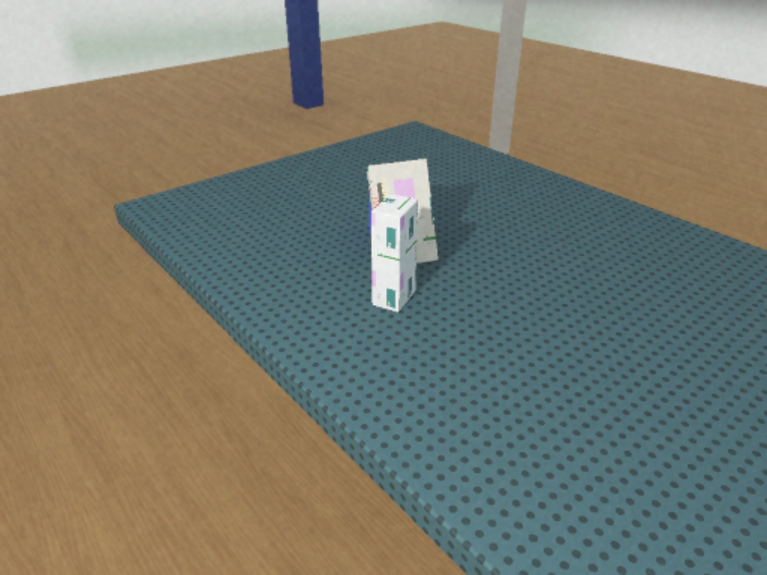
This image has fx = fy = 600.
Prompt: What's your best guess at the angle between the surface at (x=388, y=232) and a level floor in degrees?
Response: 90 deg.

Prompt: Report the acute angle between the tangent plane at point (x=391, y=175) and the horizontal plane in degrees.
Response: 64 deg.

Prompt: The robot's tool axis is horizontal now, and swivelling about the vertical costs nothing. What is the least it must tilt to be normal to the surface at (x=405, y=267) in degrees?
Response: 0 deg.

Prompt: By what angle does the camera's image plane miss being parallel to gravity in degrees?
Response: 34 deg.

